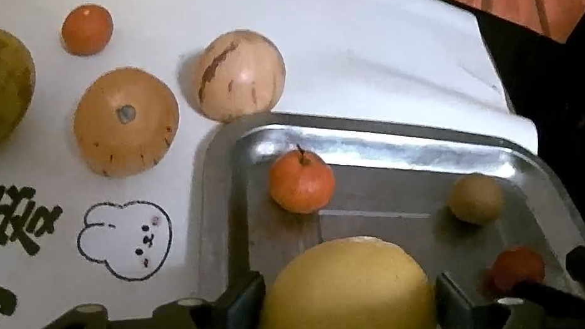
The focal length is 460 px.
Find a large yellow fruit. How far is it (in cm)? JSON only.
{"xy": [346, 320], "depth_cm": 11.9}
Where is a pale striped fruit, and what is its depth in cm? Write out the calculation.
Pixel: (238, 75)
Opposite edges: (192, 87), (283, 61)
Size in pixels = √((283 - 192)² + (87 - 61)²) = 95 px
Real size ≈ 4.9 cm
Depth = focal length × real size / size in pixels = 460 × 4.9 / 95 = 23.7 cm
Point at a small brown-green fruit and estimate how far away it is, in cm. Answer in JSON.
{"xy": [476, 198], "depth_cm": 22.6}
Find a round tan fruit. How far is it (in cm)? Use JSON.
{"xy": [126, 122], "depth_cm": 17.3}
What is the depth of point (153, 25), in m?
0.281
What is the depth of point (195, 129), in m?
0.230
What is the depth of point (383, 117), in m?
0.288
